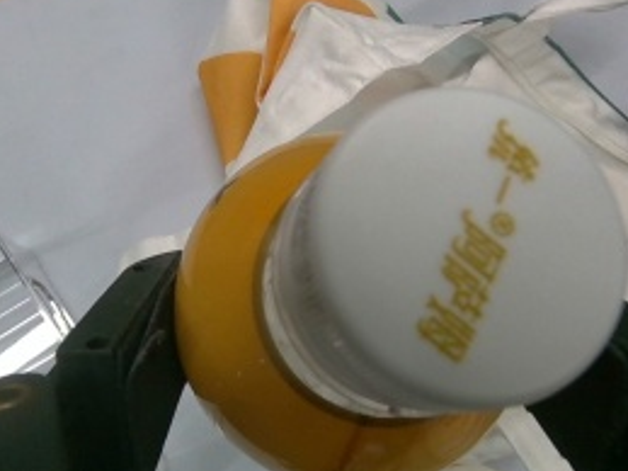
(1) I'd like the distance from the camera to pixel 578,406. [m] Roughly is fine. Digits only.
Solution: 0.08
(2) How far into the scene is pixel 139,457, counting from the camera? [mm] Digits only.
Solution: 71
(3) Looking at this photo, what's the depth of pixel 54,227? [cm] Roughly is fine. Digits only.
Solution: 30
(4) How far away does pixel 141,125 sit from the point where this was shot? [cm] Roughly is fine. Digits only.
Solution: 32
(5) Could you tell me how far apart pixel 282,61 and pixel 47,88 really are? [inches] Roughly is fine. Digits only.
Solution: 6
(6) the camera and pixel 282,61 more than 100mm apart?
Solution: yep
